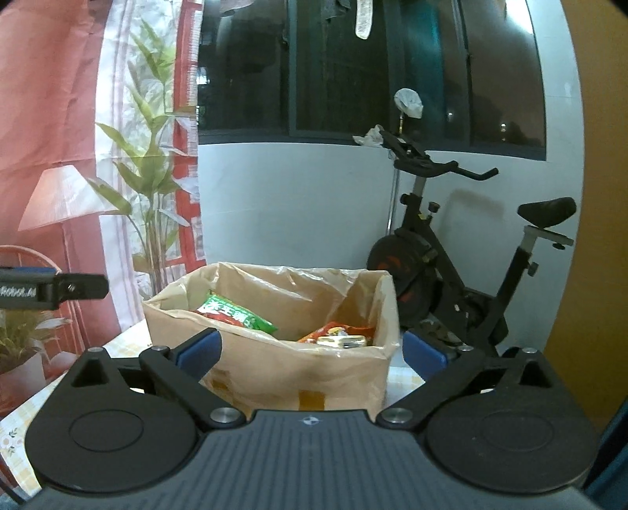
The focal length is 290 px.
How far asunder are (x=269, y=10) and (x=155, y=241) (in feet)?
4.508

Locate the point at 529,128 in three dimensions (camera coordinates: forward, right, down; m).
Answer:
(0.954, 0.998, -0.598)

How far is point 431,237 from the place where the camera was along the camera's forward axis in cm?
123.3

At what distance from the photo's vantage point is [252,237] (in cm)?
133.1

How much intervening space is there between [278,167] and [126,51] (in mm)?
886

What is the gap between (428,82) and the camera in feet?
4.895

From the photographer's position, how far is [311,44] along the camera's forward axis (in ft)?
4.372

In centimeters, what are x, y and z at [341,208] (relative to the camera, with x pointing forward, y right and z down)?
(153.8, 16.3, -27.4)

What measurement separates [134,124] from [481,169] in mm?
1400

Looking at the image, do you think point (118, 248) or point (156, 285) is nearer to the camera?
point (118, 248)

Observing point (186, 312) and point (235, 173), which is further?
point (235, 173)

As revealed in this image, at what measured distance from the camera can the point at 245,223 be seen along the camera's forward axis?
129.2cm

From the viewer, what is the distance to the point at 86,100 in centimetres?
44.3

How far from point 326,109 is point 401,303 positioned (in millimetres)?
1135

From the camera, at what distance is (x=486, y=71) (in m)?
1.087

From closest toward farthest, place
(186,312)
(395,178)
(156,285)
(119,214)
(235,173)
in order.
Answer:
(186,312) < (119,214) < (156,285) < (235,173) < (395,178)

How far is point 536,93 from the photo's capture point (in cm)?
86.0

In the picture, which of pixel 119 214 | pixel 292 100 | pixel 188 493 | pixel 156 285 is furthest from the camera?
pixel 292 100

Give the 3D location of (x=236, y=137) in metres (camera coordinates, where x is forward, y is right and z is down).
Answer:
(1.249, -0.349, -0.571)

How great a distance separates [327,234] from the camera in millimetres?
1534

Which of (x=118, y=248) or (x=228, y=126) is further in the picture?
(x=228, y=126)

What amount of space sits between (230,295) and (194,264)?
19.31 inches

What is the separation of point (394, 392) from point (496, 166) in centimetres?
115.8
